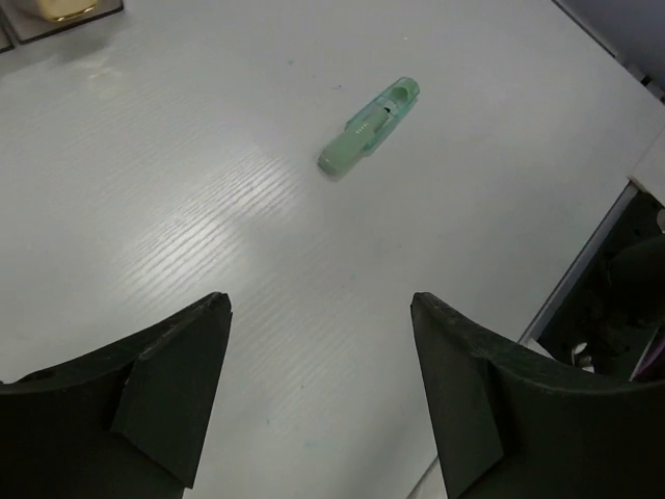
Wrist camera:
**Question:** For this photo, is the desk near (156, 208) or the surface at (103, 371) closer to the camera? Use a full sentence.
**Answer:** Weighing the desk near (156, 208) against the surface at (103, 371) for camera distance, the nearer is the surface at (103, 371).

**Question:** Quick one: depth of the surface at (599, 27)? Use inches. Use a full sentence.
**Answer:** The range from the camera to the surface at (599, 27) is 18.6 in.

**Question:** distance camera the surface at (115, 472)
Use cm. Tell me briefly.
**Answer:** The surface at (115, 472) sits 7.5 cm from the camera.

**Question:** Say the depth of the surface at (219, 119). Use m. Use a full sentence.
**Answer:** The camera sees the surface at (219, 119) at a depth of 0.300 m.

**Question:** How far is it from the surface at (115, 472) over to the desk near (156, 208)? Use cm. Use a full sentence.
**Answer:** From the surface at (115, 472) to the desk near (156, 208) it is 21.9 cm.

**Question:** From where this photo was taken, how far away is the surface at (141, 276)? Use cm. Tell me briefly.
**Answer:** The surface at (141, 276) is at a depth of 25.2 cm.

